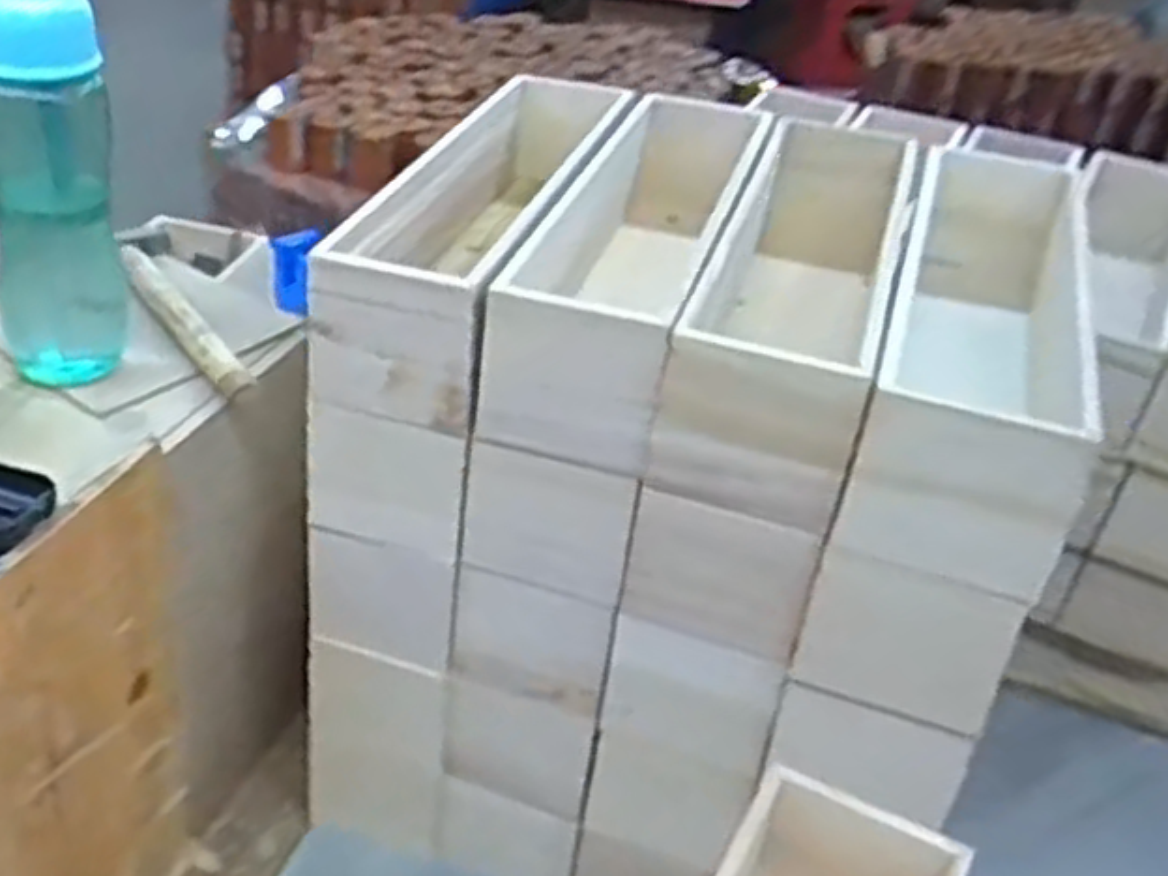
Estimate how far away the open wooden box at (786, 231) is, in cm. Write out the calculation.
Endpoints: (824, 124), (776, 351)
True size ≈ 15.1 cm
Size in the image = √((824 - 776)² + (351 - 124)²) = 232 px
Focal length ≈ 1240 px
Depth = focal length · true size / size in the image = 1240 · 15.1 / 232 = 80.7 cm
